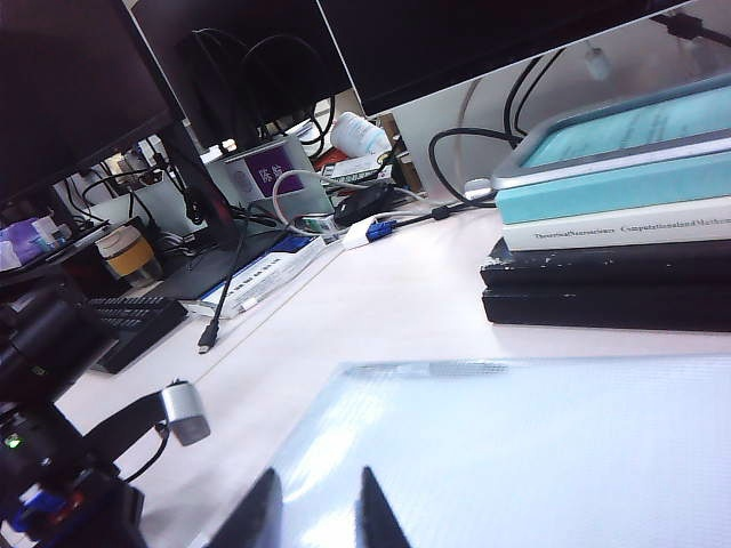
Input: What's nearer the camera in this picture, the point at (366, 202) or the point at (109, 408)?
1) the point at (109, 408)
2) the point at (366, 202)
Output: 1
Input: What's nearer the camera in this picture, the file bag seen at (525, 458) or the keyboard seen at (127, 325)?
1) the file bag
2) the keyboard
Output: 1
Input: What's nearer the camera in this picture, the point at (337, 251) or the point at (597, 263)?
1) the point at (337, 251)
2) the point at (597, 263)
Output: 2
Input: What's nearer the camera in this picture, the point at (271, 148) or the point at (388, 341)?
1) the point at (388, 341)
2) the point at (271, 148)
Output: 1
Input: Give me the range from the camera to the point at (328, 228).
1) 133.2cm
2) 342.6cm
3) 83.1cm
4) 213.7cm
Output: 3
